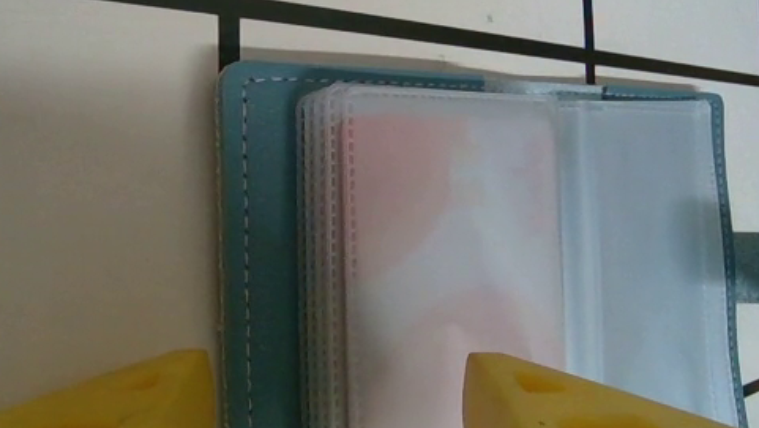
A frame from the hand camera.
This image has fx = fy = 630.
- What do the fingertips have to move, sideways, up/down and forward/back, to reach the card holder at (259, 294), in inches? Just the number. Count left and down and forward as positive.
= (0.5, -0.3, 0.5)
